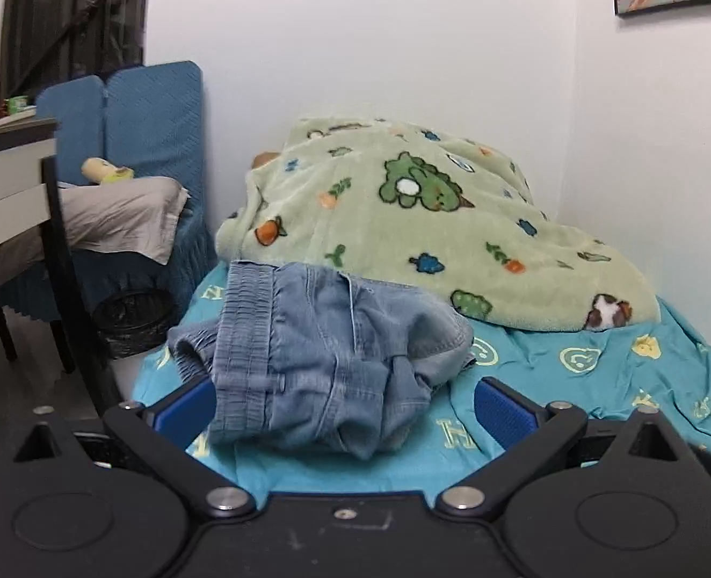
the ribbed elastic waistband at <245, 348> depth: 0.326 m
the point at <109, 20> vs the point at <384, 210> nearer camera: The point at <384, 210>
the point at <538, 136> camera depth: 1.196 m
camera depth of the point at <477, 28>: 1.045 m
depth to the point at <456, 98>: 1.151 m
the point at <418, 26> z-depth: 1.048 m
